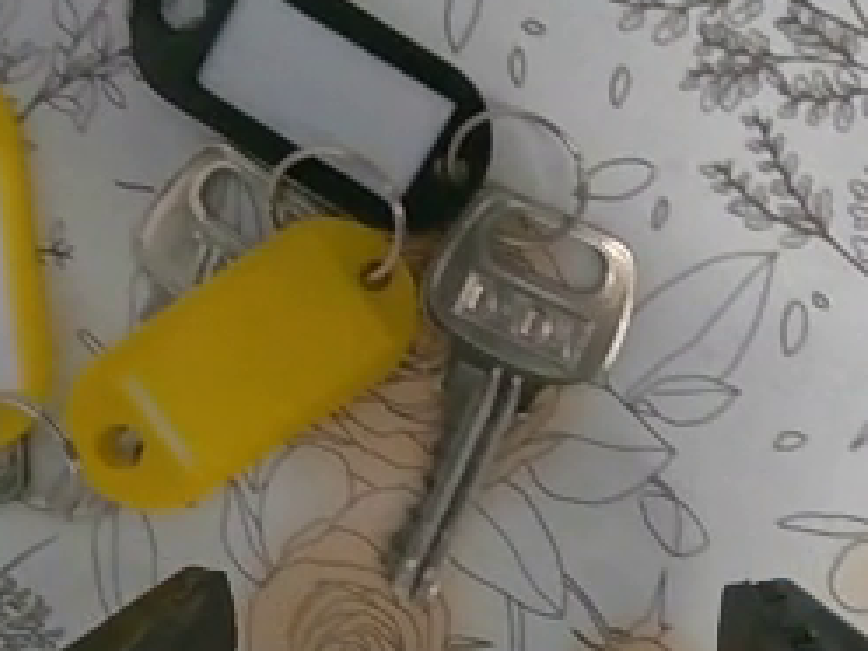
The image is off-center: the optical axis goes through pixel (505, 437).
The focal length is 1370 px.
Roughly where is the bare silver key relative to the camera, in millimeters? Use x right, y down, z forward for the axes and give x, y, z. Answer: 0, -12, 170
